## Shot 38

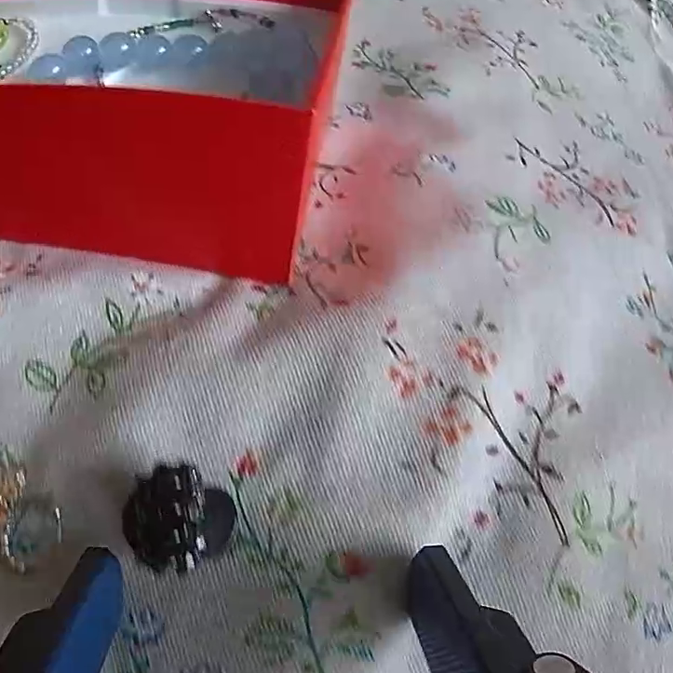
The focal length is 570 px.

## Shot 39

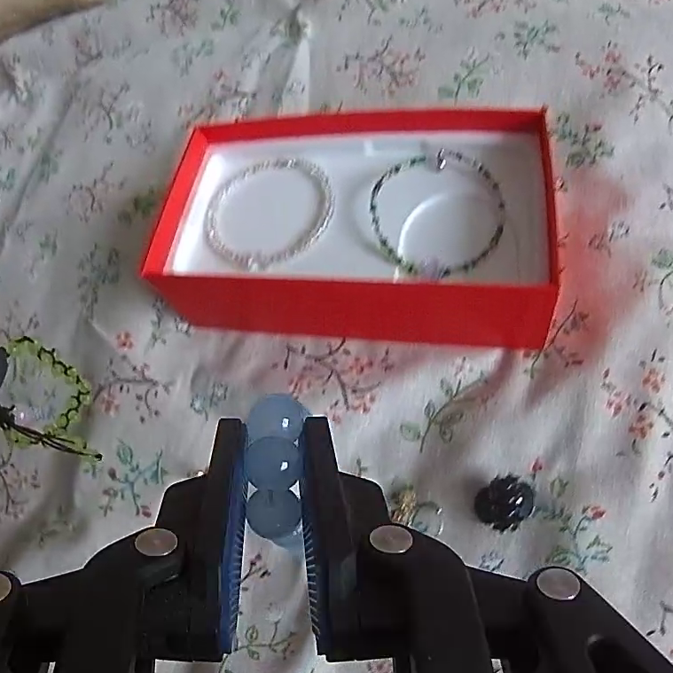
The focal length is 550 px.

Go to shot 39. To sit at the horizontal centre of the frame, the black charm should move left.
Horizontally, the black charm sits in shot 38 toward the left.
